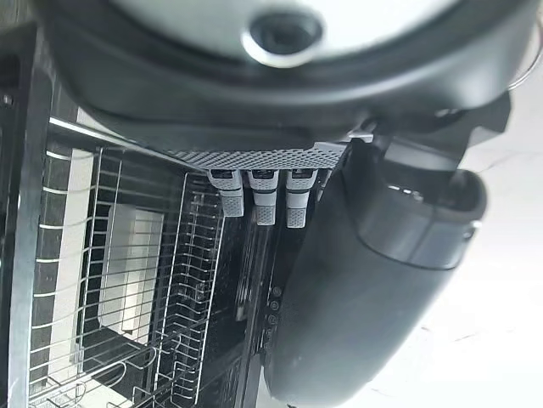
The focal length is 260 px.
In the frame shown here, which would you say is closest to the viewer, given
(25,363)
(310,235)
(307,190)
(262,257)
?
(310,235)

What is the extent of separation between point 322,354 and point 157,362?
57.7 centimetres

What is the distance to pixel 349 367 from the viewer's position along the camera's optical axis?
0.072 m

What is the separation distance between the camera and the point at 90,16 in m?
0.042

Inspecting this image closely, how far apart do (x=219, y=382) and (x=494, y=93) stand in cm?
56.5

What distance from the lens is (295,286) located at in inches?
2.89

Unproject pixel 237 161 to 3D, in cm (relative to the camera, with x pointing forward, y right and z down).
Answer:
(11.7, -2.1, -2.4)

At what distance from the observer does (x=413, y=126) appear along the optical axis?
53 mm

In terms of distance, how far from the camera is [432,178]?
0.177 feet

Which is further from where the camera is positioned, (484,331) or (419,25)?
(484,331)

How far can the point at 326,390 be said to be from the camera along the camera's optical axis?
0.258ft

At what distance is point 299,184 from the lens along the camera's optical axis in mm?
151

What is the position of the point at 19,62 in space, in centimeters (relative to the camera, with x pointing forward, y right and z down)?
(18.9, -20.0, -11.6)

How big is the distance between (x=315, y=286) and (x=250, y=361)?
45.6 centimetres

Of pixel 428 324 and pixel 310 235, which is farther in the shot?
pixel 428 324

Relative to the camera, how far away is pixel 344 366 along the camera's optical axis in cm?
7.2

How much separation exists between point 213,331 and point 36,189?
0.371 meters

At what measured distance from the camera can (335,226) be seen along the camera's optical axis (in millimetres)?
61

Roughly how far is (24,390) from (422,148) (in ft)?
1.072

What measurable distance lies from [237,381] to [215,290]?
163 mm

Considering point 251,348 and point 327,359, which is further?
point 251,348

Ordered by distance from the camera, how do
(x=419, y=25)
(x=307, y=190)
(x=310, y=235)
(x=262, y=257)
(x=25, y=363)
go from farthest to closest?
(x=262, y=257)
(x=25, y=363)
(x=307, y=190)
(x=310, y=235)
(x=419, y=25)

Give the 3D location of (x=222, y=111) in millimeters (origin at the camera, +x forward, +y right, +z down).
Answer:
(53, -13, -21)
